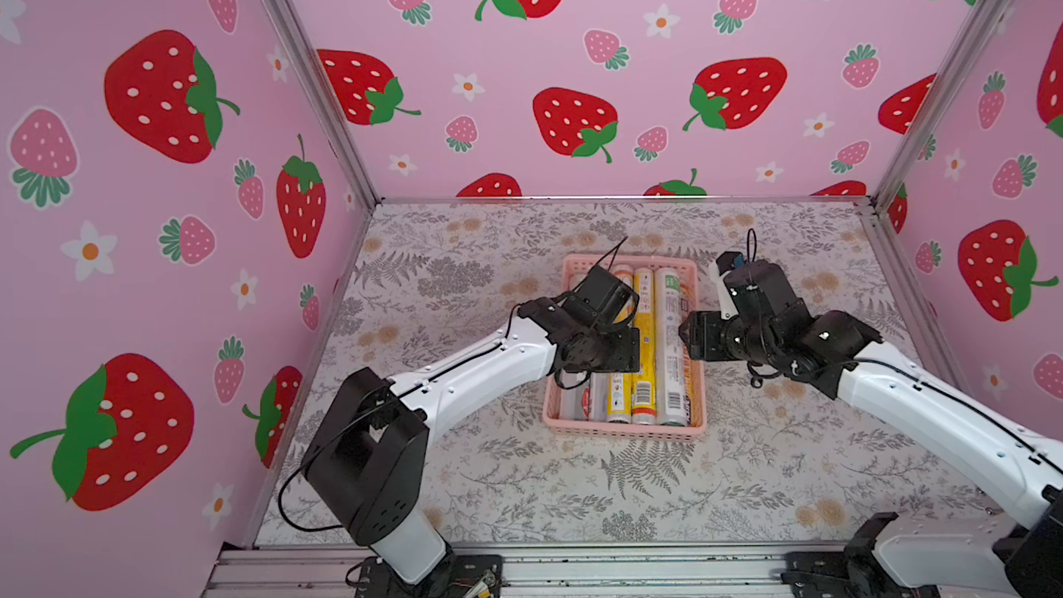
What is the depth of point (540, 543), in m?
0.80
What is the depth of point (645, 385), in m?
0.87
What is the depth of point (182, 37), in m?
0.72
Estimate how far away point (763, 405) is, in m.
0.93
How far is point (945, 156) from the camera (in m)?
1.06
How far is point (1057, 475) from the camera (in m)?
0.42
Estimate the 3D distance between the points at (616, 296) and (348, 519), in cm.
37.4
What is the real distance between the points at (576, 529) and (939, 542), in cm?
47.4
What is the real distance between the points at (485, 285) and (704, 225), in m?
0.50
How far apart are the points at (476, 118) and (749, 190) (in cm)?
64.0
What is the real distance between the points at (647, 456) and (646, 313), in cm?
23.9
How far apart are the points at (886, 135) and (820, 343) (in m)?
0.78
